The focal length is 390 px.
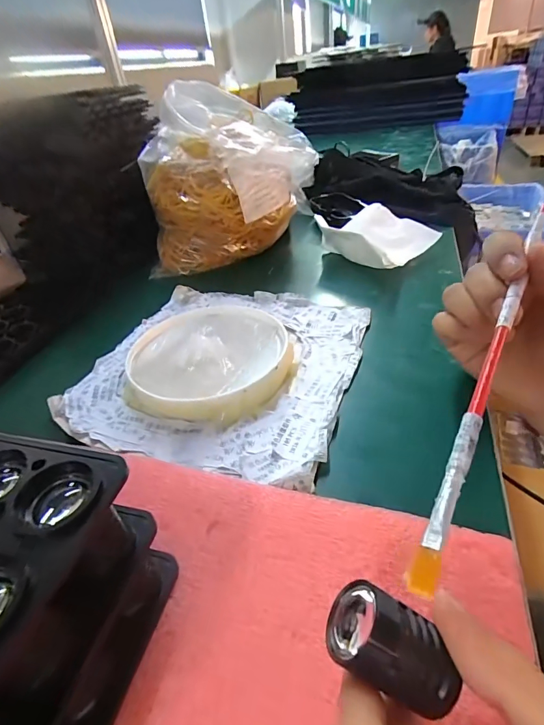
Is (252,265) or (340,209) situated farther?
(340,209)

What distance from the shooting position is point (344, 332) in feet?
1.031

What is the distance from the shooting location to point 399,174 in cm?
55.5

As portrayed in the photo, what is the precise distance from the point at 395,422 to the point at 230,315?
0.165 meters

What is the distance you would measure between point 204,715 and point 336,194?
0.555 m

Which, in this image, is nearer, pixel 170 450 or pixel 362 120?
pixel 170 450

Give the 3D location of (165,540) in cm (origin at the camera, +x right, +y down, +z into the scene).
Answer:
(-5.0, 8.4, 18.3)

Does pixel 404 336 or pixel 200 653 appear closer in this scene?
pixel 200 653

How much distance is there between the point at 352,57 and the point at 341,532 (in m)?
1.896

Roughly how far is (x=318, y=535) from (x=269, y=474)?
1.77 inches

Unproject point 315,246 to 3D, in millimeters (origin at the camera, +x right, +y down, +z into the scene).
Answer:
(53, -141, 475)

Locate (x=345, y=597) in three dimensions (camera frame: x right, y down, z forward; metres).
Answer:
(0.023, 0.072, 0.119)

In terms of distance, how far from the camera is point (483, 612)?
0.147m

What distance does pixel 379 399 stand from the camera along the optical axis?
0.845 ft

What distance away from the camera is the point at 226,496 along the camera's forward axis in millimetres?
200

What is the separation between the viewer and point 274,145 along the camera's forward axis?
384 mm

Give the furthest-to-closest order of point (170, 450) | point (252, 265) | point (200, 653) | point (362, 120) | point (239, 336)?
point (362, 120), point (252, 265), point (239, 336), point (170, 450), point (200, 653)

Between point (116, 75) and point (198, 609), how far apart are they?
158.1cm

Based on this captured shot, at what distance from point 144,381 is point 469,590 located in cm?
21.9

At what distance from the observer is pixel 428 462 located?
0.213m

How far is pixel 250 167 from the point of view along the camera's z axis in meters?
0.390

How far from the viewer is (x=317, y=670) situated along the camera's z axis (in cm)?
13.7

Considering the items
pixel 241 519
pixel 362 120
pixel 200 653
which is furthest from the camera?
pixel 362 120
